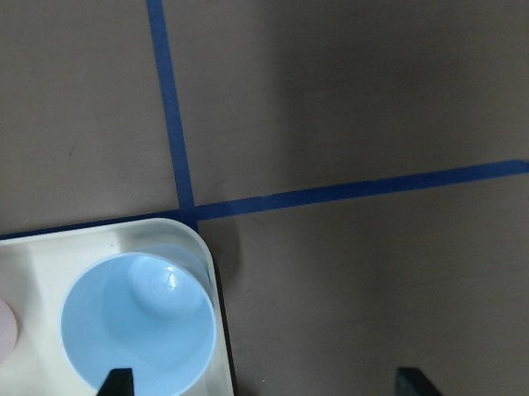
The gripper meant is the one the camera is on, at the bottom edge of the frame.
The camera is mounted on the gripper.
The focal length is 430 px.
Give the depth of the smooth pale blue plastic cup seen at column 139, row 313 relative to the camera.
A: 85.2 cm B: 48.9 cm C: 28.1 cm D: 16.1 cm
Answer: C
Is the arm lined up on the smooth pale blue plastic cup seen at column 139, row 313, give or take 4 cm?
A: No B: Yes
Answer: A
